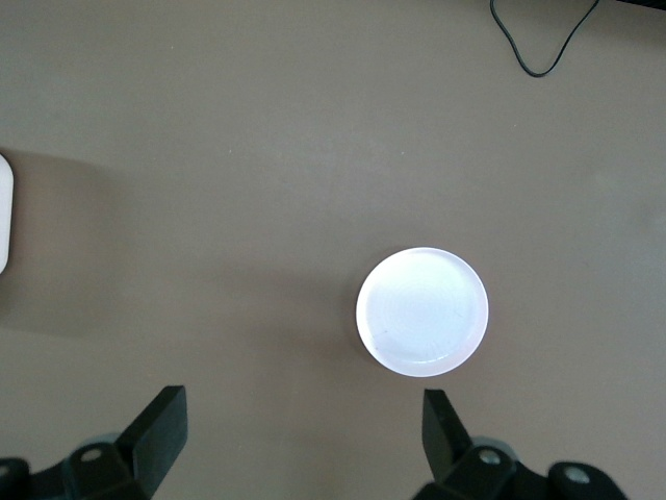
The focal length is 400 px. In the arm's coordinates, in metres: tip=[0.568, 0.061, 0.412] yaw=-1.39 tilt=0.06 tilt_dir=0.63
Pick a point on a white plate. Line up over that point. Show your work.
White plate: at (421, 306)
Going straight down, the gripper lands at: (332, 274)
Error right in the image ~ 0.128 m
Error up in the image ~ -0.048 m
Image right, in the arm's axes = (cos(yaw), sin(yaw)) = (cos(-1.39), sin(-1.39)) = (0.180, -0.984)
Image up, in the arm's axes = (-sin(yaw), cos(yaw)) = (0.984, 0.180)
Move = error right * image right + error up * image up = 0.128 * (0.180, -0.984) + (-0.048) * (0.984, 0.180) = (-0.024, -0.135) m
Goal = tip + move = (0.568, 0.061) + (-0.024, -0.135) = (0.544, -0.074) m
Length of the move = sqrt((-0.024)**2 + (-0.135)**2) = 0.137 m
Already lined up (within 0.02 m)? 0.137 >= 0.02, so no
